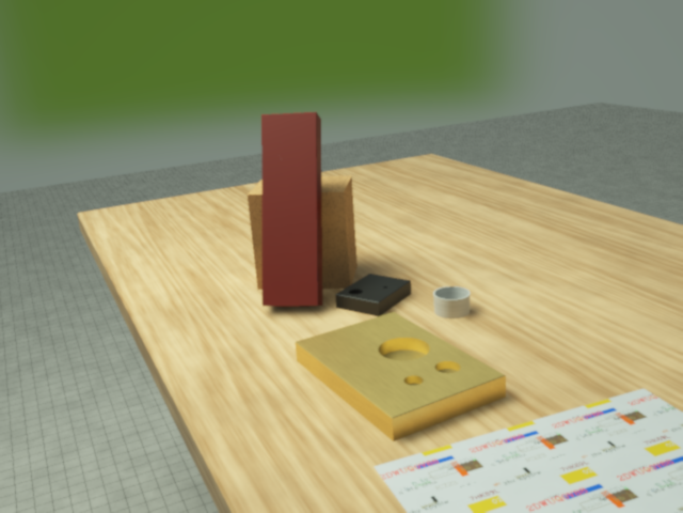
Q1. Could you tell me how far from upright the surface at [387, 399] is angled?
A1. approximately 90°

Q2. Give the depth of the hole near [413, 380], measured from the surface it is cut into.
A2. approximately 6 mm

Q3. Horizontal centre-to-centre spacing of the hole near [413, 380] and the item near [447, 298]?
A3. approximately 164 mm

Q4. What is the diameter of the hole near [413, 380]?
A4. approximately 14 mm

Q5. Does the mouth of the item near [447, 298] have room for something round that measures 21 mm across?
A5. yep

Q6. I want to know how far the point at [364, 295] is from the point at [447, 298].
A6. approximately 78 mm

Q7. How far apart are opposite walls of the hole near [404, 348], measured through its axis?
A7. approximately 40 mm

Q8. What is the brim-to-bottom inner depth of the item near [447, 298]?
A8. approximately 16 mm

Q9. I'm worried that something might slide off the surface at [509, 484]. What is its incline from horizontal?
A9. approximately 0°

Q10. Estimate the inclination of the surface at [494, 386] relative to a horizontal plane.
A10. approximately 89°

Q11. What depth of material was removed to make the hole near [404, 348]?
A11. approximately 11 mm

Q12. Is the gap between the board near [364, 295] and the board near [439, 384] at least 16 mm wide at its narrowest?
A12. yep

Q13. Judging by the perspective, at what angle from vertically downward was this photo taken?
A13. approximately 71°

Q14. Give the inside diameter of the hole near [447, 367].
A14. approximately 19 mm

